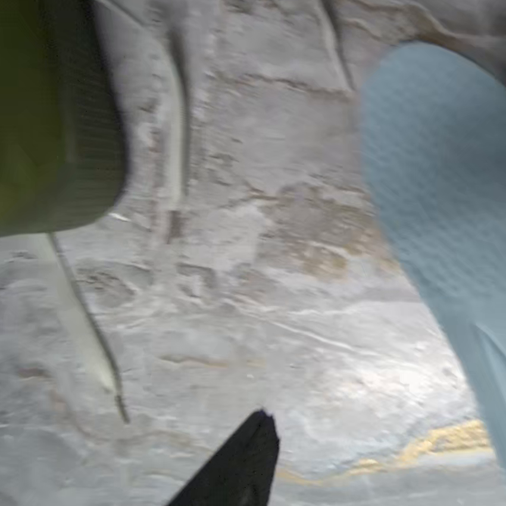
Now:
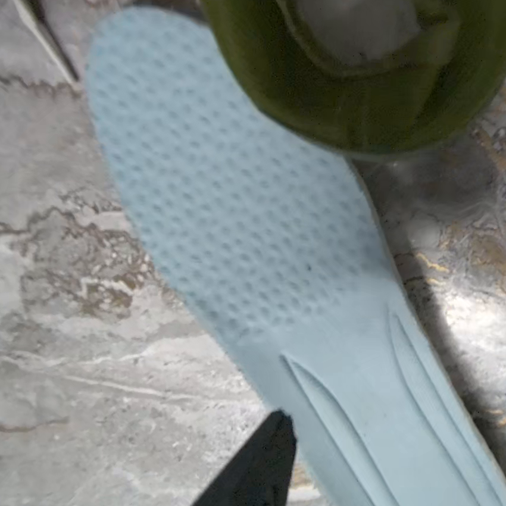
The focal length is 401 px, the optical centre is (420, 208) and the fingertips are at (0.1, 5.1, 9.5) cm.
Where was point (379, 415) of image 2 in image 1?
out of view
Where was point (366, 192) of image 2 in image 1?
out of view
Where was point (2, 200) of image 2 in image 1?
[264, 172]
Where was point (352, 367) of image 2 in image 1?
out of view
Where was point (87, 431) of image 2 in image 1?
[277, 374]
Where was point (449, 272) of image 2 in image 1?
out of view
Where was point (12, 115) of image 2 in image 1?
[291, 110]
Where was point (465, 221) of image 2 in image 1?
out of view
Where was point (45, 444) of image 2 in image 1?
[238, 380]
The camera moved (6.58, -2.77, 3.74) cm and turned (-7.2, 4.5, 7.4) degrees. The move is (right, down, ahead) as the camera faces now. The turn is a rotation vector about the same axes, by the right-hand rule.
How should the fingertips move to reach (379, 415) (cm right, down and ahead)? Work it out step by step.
Match in image 1: out of view, so can't triangulate
Depth ≈ 15.4 cm
Right of the camera ≈ -1.6 cm
Down from the camera ≈ 7.5 cm
Offset = (right, down, depth) - fingertips = (-1.6, 7.5, 15.4) - (0.1, 5.1, 9.5) = (-1.7, 2.4, 5.9) cm
Between the fingers? no
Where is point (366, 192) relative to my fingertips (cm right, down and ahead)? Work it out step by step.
Match in image 1: out of view, so can't triangulate
Depth ≈ 13.5 cm
Right of the camera = (x - centre x) × depth / focal length = (366 - 420) × 13.5 / 401 = -1.8 cm
Down from the camera = (y - centre y) × depth / focal length = (192 - 208) × 13.5 / 401 = -0.5 cm
Offset = (right, down, depth) - fingertips = (-1.8, -0.5, 13.5) - (0.1, 5.1, 9.5) = (-1.9, -5.6, 4.0) cm
Between the fingers? no
